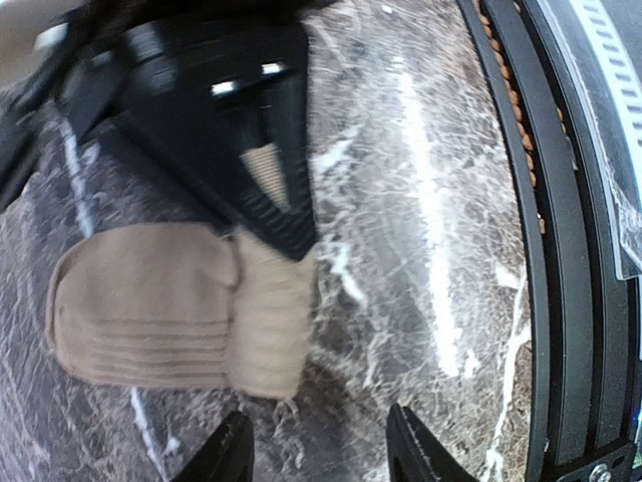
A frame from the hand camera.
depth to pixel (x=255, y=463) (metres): 0.134
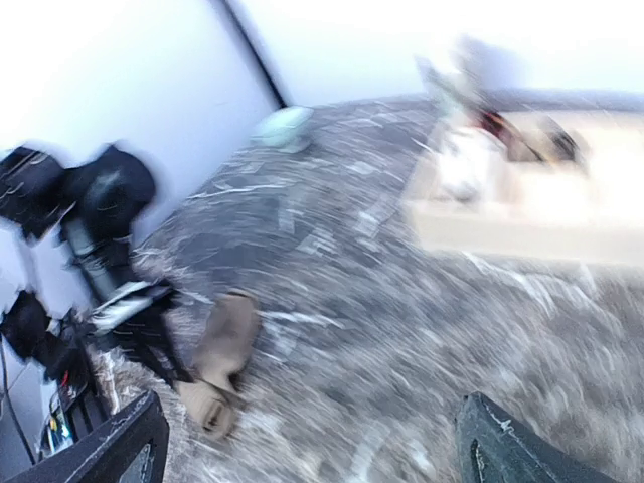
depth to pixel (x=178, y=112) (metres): 0.711
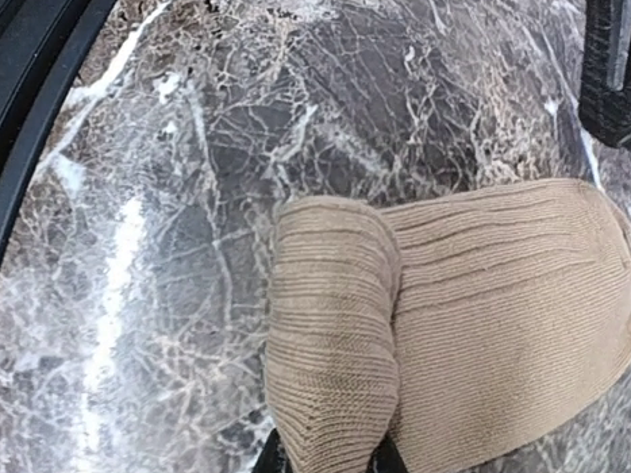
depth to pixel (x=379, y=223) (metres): 0.100
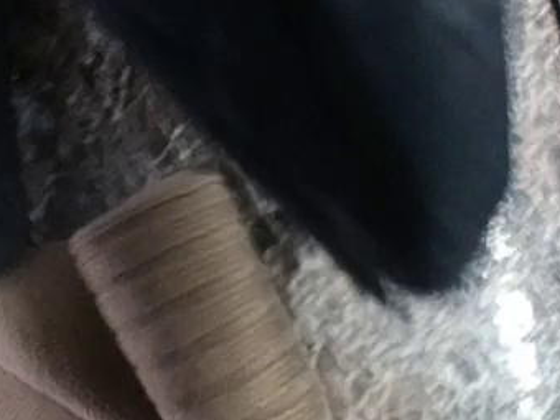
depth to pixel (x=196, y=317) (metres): 0.086
